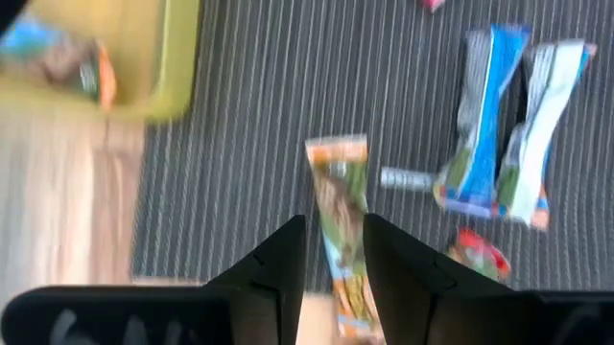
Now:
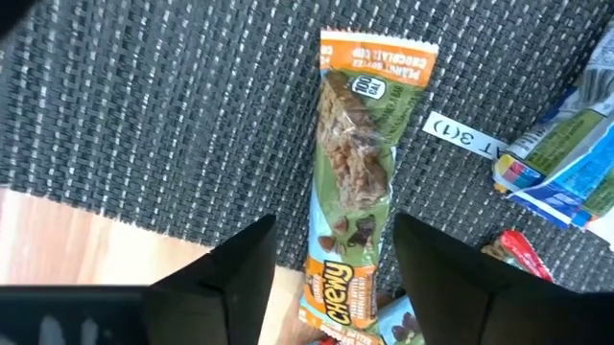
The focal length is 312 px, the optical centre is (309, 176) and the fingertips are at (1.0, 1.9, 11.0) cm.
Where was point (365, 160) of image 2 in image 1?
[348, 207]
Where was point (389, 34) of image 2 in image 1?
[343, 133]
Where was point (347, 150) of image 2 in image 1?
[336, 203]
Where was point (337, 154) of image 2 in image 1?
[331, 207]
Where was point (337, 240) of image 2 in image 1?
[346, 260]
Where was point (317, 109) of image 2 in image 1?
[313, 187]
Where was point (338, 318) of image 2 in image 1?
[366, 320]
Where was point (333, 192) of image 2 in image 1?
[336, 230]
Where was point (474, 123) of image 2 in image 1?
[410, 167]
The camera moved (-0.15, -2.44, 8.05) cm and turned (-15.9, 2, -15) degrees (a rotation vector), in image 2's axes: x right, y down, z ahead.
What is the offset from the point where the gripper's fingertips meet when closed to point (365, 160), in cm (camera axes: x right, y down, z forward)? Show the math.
In image 1: (348, 207)
Lens distortion: small
Corrected for the turn = (348, 207) rotated by (15.9, -2, 15) degrees = (339, 128)
Parallax in y = 128 − 160 = -32 px
Pixels from centre = 128 − 176 = -48 px
Depth = (focal length × move down − pixels from centre × move ahead) / parallax = (312 × (-2.44) − (-48) × 8.05) / (-32) = (-761.28 − (-386.4)) / (-32) = -374.88 / (-32) = 11.7 cm
Right of the camera = (x − centre x) × depth / focal length = (365 − 309) × 11.7 / 312 = 2.1 cm
Down from the camera = (y − centre y) × depth / focal length = (160 − 176) × 11.7 / 312 = -0.6 cm
From the fingertips = (right, down, depth) − fingertips = (2.1, -0.6, 11.7) − (1.0, 1.9, 11.0) = (1.1, -2.5, 0.7) cm
Between the fingers? no
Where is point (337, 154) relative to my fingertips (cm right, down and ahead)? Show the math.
In image 1: (331, 207)
Lens distortion: small
Corrected for the turn = (331, 207) rotated by (15.9, -2, 15) degrees = (323, 124)
Parallax in y = 124 − 154 = -30 px
Pixels from centre = 124 − 176 = -52 px
Depth = (focal length × move down − pixels from centre × move ahead) / parallax = (312 × (-2.44) − (-52) × 8.05) / (-30) = (-761.28 − (-418.6)) / (-30) = -342.68 / (-30) = 11.4 cm
Right of the camera = (x − centre x) × depth / focal length = (337 − 309) × 11.4 / 312 = 1.0 cm
Down from the camera = (y − centre y) × depth / focal length = (154 − 176) × 11.4 / 312 = -0.8 cm
From the fingertips = (right, down, depth) − fingertips = (1.0, -0.8, 11.4) − (1.0, 1.9, 11.0) = (0.0, -2.7, 0.4) cm
Between the fingers? no
